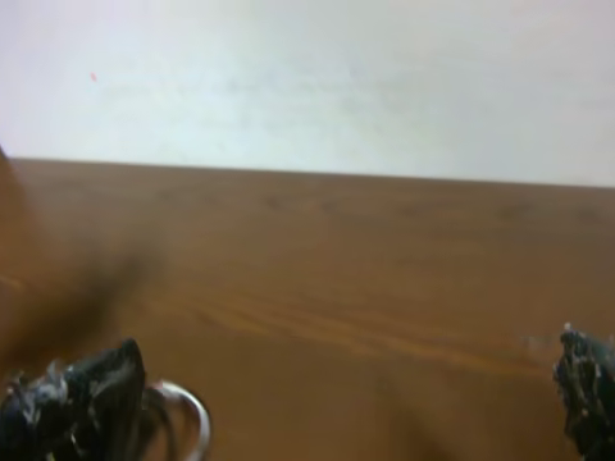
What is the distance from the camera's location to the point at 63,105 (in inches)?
32.16

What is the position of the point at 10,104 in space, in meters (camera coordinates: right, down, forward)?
(-0.587, -0.251, 0.873)

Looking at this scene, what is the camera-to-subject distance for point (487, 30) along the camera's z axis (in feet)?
1.55

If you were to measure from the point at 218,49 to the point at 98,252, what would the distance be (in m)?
0.34

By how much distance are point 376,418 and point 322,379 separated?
0.06 metres

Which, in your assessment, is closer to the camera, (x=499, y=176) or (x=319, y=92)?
(x=499, y=176)

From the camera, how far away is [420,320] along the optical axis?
0.37m

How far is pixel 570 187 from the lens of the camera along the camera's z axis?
515 millimetres

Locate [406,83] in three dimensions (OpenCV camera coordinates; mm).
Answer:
(133, -195, 541)

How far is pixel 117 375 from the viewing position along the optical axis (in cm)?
8.6

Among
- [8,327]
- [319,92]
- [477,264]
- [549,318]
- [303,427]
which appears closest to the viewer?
[303,427]

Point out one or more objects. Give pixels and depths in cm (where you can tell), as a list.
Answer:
- cables [204,420]
- pale wall [385,77]: 54.8 cm

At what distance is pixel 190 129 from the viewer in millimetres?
727

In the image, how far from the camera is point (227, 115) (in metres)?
0.68

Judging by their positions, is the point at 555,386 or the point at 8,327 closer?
the point at 555,386

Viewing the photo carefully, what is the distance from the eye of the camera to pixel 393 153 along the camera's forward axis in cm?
59.8

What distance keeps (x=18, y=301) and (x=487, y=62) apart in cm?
61.9
